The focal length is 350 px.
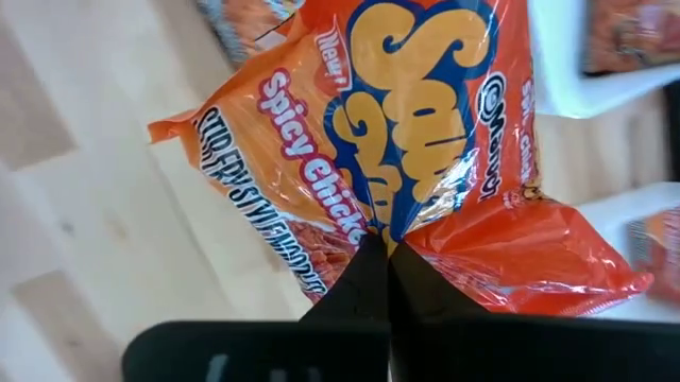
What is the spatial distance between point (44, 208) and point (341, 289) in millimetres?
274

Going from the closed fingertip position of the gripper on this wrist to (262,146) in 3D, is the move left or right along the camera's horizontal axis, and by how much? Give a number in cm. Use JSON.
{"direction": "left", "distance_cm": 3.4}

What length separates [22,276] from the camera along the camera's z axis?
0.812 ft

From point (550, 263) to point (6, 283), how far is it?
344mm

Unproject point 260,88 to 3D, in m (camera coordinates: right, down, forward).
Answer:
(-0.023, -0.029, 0.097)

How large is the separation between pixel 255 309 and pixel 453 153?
0.246 m

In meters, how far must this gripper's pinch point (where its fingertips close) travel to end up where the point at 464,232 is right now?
0.031

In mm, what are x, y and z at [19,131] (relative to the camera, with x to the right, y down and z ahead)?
(-219, -41, 229)

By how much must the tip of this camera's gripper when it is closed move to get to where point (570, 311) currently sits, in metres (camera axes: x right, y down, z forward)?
(0.067, 0.022, 0.007)

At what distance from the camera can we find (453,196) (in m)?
0.106

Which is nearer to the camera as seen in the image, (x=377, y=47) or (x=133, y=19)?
(x=377, y=47)

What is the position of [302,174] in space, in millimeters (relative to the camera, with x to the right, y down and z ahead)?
(-12, -5, 103)

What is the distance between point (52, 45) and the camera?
0.733ft

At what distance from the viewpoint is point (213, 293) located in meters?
0.280

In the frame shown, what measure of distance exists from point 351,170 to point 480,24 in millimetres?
52

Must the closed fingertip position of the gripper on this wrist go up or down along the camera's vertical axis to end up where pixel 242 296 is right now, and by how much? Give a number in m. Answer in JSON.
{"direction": "down", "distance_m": 0.069}

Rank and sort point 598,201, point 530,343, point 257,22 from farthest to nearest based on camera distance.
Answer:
point 598,201 > point 257,22 > point 530,343

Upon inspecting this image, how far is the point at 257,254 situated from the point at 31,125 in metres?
0.179

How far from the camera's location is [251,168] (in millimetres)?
104

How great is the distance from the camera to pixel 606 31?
0.273 metres

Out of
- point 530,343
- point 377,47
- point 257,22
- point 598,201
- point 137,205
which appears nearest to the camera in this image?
point 530,343

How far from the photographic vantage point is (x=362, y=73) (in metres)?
0.092

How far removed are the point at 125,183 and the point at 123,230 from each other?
0.121 ft

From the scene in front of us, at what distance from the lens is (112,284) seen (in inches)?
10.32

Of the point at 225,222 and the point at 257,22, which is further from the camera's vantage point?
the point at 225,222

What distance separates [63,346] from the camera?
264 millimetres

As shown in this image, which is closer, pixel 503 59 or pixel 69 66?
pixel 503 59
